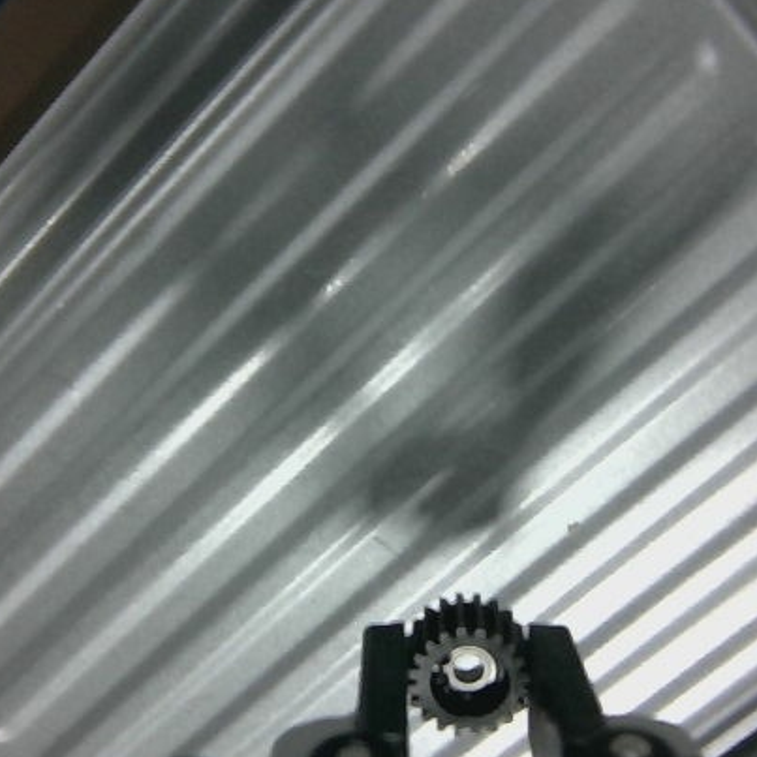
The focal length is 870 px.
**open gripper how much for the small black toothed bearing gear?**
1.9cm, roughly.

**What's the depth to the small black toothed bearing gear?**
It's 14.7cm away.

